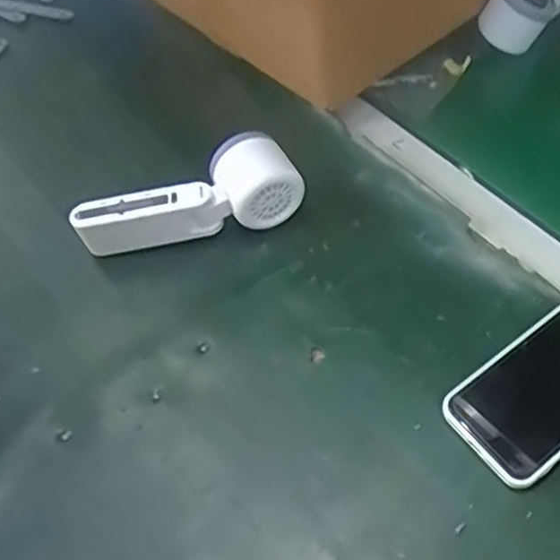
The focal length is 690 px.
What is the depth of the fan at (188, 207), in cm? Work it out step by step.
Edge pixels: (90, 253), (293, 164)
Actual span ≈ 16.4 cm
Span in the image = √((293 − 90)² + (253 − 164)²) = 222 px
Distance from the camera = focal length × actual span / span in the image = 690 × 16.4 / 222 = 51.0 cm
